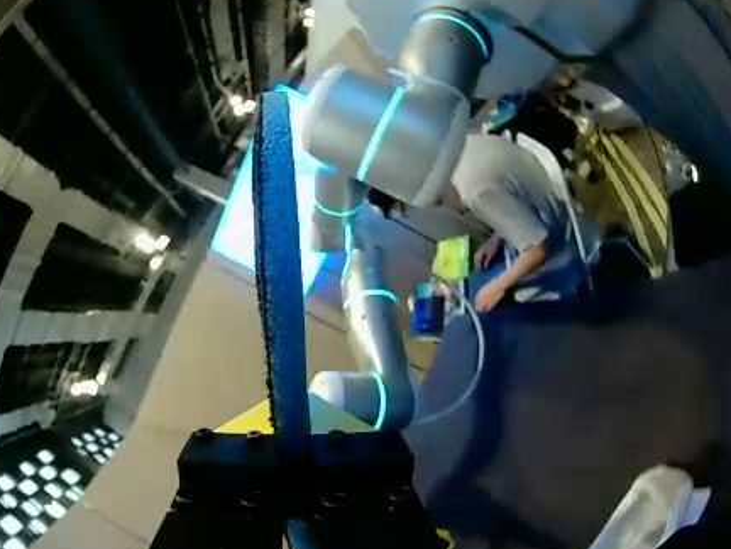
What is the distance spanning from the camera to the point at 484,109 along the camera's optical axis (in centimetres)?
240.3

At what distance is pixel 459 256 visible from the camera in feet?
6.127

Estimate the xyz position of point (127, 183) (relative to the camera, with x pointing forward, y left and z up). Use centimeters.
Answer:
(462.9, 371.9, 143.7)

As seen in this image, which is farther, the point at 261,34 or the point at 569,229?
the point at 261,34

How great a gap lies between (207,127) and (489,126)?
18.121 feet

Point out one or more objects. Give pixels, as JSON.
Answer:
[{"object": "insole", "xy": [280, 275]}]

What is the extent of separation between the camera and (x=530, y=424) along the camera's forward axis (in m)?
0.553

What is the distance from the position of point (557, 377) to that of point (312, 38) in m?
3.839

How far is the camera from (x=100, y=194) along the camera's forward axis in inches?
163.07

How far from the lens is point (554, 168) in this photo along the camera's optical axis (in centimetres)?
94.7

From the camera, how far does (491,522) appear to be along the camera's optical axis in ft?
1.559

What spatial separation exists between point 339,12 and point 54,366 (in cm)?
677.4

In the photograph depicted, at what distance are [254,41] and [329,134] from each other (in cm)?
704.6

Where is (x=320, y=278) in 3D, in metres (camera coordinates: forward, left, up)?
(2.243, 0.281, -0.027)

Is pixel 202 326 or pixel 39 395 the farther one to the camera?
pixel 39 395

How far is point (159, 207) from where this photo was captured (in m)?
5.700

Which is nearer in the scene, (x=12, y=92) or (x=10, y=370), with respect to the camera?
(x=12, y=92)

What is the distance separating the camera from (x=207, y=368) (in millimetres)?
2269
